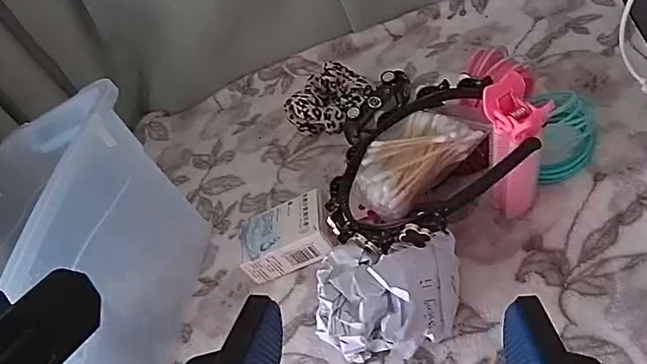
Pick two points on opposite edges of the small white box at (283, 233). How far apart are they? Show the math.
Physical span ≈ 5.2 cm
Edge pixels: (273, 207), (299, 270)
Span in pixels = sqrt((299 - 273)^2 + (270 - 207)^2) = 68 px
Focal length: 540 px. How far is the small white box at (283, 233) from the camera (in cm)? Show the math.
Depth = focal length * physical span / span in pixels = 540 * 5.2 / 68 = 41.3 cm
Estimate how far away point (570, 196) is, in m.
0.329
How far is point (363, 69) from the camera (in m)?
0.531
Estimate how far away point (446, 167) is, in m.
0.324
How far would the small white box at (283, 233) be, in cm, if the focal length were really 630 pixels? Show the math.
Depth = focal length * physical span / span in pixels = 630 * 5.2 / 68 = 48.2 cm
